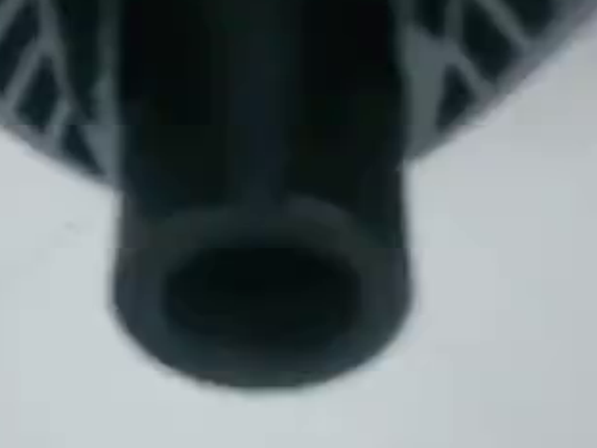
Q: How far back from the lens is the point at (95, 224)?
(A) 9.2in
(B) 12.9in
A: (A) 9.2in
Q: How far back from the lens is the point at (425, 304)?
(A) 10.0in
(B) 5.7in
(C) 3.2in
A: (A) 10.0in
Q: Estimate depth: the point at (60, 185).
(A) 9.0in
(B) 6.3in
A: (A) 9.0in
Q: What's the camera depth reading for the point at (91, 264)?
(A) 9.2in
(B) 4.6in
A: (A) 9.2in
Q: Please compute the straight-line distance between the point at (91, 264) and the point at (60, 185).
(A) 1.5in
(B) 0.9in
A: (B) 0.9in
Q: Measure the straight-line distance from the point at (425, 304) to the point at (95, 224).
(A) 5.3in
(B) 7.4in
(C) 3.8in
A: (C) 3.8in
